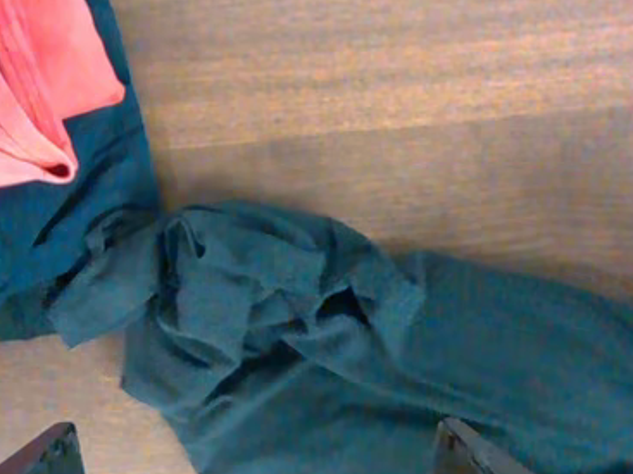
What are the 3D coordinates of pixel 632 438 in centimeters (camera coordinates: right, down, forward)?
(20.3, 13.1, 37.7)

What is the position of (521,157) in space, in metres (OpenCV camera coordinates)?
(0.144, -0.056, 0.413)

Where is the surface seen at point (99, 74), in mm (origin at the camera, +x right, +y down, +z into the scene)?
(-135, -100, 337)

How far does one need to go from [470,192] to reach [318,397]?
0.177 m

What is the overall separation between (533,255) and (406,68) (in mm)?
162

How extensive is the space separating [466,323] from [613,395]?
0.341ft

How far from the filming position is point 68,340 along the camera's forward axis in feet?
1.112

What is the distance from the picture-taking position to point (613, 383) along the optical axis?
0.381 metres

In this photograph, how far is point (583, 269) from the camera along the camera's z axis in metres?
0.401

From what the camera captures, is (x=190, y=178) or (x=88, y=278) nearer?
(x=88, y=278)

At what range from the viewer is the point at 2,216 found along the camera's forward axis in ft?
1.020

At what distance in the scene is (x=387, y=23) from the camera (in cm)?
42.5

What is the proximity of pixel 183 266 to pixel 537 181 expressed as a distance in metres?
0.253

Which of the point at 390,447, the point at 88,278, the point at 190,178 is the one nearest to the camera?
the point at 88,278

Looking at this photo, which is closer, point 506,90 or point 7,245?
point 7,245

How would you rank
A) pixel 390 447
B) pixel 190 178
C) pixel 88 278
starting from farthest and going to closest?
pixel 190 178, pixel 390 447, pixel 88 278

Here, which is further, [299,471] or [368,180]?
[368,180]

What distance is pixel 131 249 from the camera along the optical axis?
0.344 metres

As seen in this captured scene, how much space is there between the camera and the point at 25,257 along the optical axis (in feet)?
1.067

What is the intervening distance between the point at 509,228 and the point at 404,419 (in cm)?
15.1

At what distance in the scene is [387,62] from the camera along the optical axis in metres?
0.420

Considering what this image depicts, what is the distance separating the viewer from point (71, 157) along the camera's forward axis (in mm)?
301

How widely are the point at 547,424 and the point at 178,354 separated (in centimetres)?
24.3
